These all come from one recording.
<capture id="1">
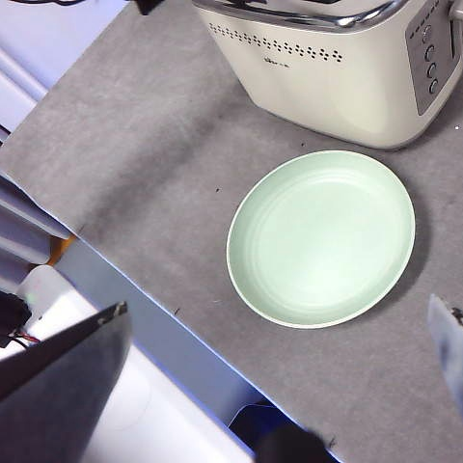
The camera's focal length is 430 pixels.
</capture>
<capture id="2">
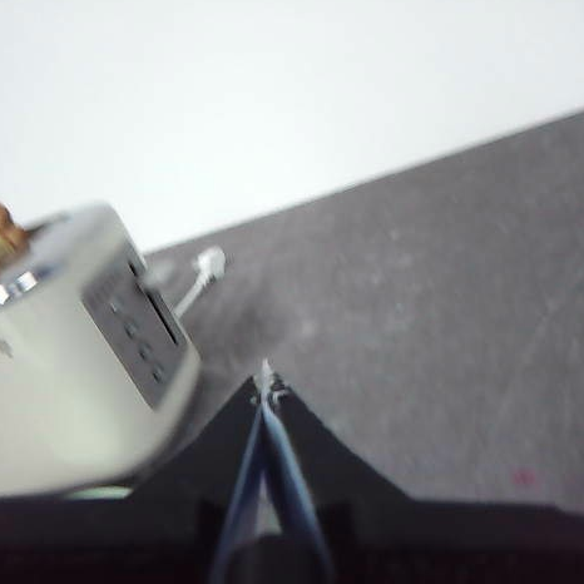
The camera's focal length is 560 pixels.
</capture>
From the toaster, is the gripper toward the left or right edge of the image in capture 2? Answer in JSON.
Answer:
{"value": "right"}
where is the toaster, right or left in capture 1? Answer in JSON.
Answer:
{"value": "right"}
